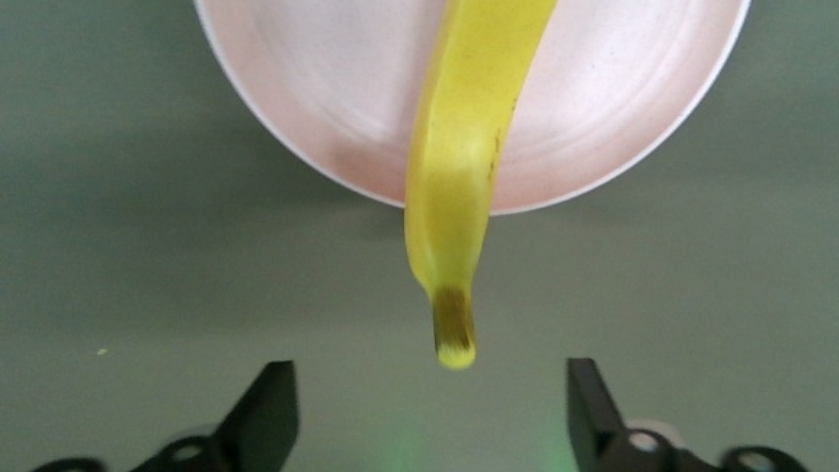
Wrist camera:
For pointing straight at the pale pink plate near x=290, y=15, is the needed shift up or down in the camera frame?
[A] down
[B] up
B
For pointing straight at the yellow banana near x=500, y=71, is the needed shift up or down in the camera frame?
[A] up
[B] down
A
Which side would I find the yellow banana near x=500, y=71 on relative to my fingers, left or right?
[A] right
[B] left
A
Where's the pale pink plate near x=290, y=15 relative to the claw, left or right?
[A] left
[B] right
A
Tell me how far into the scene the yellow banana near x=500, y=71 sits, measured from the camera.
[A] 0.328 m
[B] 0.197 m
B
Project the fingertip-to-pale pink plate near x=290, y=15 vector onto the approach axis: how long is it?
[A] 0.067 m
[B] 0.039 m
A
